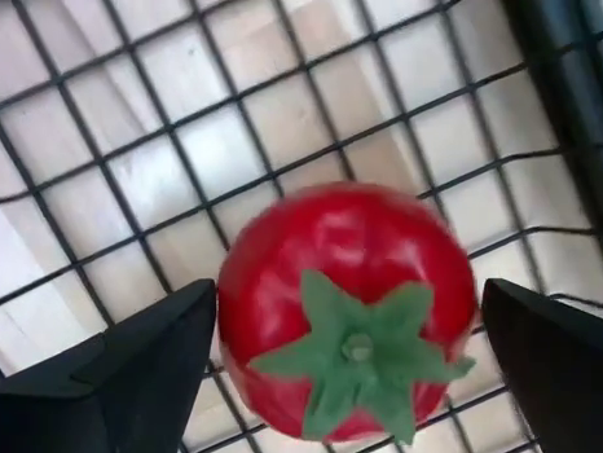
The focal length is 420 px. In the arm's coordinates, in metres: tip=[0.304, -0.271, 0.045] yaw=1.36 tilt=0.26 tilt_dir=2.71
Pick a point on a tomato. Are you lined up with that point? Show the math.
Tomato: pixel (350, 304)
Going straight down, the gripper lands at: (360, 300)
Error right in the image ≈ -0.005 m
Error up in the image ≈ 0.004 m
Image right, in the arm's axes = (cos(yaw), sin(yaw)) = (cos(1.36), sin(1.36)) = (0.209, 0.978)
Image up, in the arm's axes = (-sin(yaw), cos(yaw)) = (-0.978, 0.209)
Move = error right × image right + error up × image up = -0.005 × (0.209, 0.978) + 0.004 × (-0.978, 0.209) = (-0.005, -0.004) m
Target = tip + move = (0.304, -0.271) + (-0.005, -0.004) = (0.299, -0.275) m
Distance to move = √((-0.005)² + (-0.004)²) = 0.006 m
Lined up (within 0.02 m)? 0.006 < 0.02, so yes
